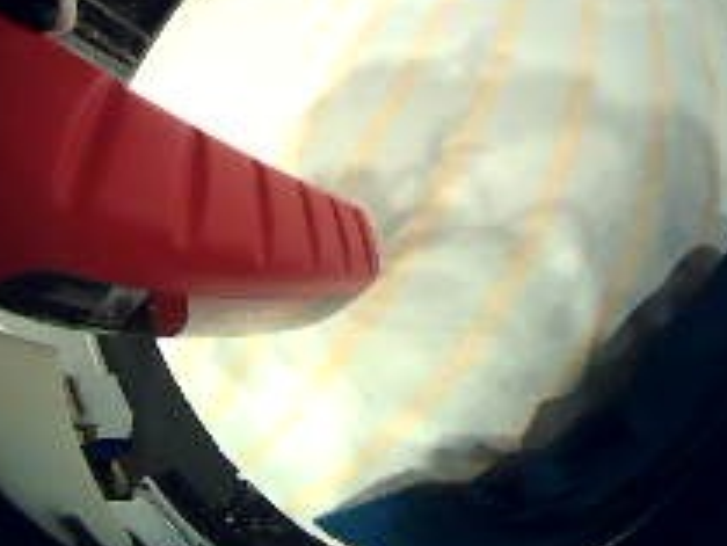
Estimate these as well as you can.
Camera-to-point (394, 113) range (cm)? 17.9 cm.
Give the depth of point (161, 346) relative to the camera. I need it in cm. 31.4 cm.
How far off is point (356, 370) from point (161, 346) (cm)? 28.7 cm.
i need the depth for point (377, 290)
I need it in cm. 19.1 cm.
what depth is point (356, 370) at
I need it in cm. 19.9 cm.
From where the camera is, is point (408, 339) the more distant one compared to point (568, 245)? Yes.
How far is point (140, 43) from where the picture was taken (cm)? 129.0 cm.
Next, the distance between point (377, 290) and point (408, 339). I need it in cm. 3.9 cm.
